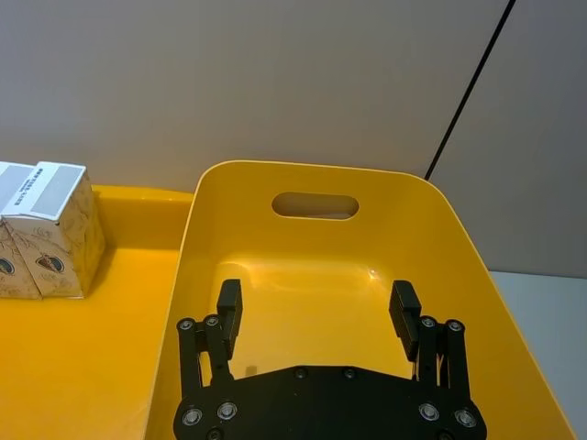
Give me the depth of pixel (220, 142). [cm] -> 29.8 centimetres.
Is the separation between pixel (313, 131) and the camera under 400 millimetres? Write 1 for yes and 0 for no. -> 1
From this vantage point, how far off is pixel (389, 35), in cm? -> 23.9 centimetres.
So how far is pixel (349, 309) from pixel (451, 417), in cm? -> 24.6 centimetres.
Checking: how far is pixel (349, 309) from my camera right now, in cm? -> 35.1 centimetres.
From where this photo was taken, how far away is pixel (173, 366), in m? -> 0.186 metres.
